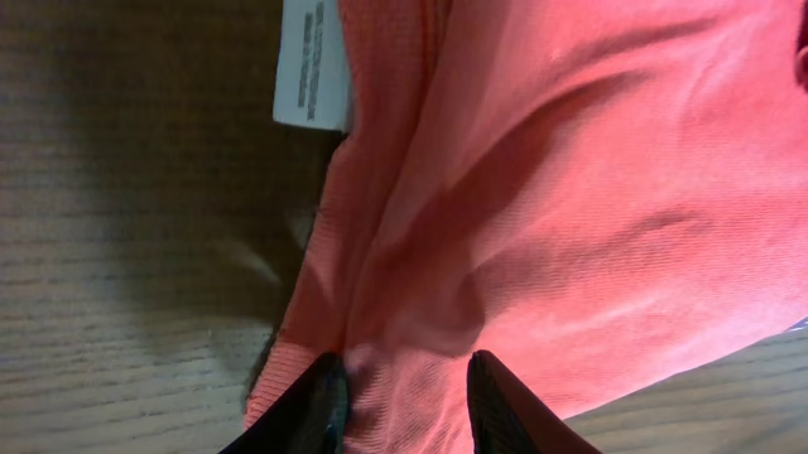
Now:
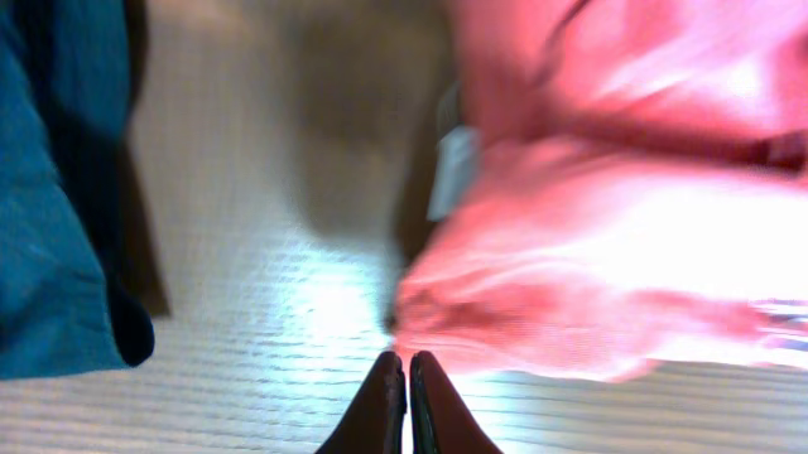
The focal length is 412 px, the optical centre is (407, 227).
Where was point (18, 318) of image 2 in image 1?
out of view
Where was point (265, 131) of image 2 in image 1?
out of view
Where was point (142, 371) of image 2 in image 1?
out of view
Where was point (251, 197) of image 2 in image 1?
out of view
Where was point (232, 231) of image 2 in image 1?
out of view
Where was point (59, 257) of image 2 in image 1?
out of view
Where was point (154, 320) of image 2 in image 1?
out of view
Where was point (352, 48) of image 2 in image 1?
out of view
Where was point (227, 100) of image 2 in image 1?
out of view
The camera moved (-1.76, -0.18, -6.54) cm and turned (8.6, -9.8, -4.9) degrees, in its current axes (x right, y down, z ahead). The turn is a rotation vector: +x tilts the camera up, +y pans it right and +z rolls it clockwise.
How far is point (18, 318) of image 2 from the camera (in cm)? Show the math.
Match in image 1: out of view, so can't triangulate
Depth by eye: about 12.8 cm
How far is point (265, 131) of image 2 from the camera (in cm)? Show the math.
Match in image 1: out of view, so can't triangulate
Depth by eye: about 14.6 cm
